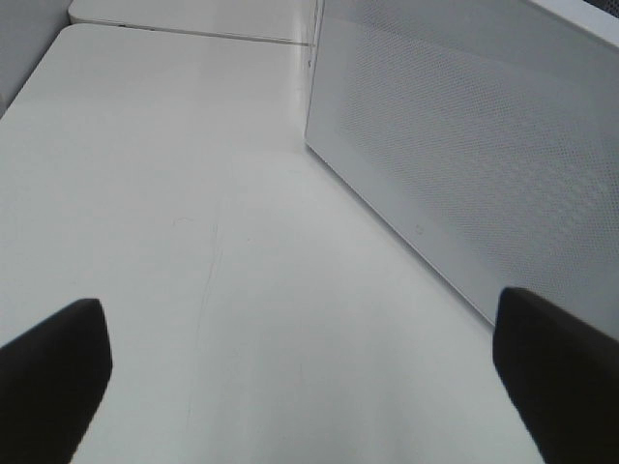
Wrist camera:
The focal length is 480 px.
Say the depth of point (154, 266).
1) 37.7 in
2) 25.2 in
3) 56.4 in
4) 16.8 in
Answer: 4) 16.8 in
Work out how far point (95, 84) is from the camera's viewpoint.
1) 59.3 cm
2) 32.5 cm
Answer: 1) 59.3 cm
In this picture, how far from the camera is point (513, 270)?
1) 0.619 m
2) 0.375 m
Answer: 2) 0.375 m
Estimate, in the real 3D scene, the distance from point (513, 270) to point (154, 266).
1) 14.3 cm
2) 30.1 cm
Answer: 2) 30.1 cm
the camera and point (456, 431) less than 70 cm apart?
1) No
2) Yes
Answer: 2) Yes
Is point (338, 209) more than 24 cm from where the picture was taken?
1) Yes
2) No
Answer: 1) Yes
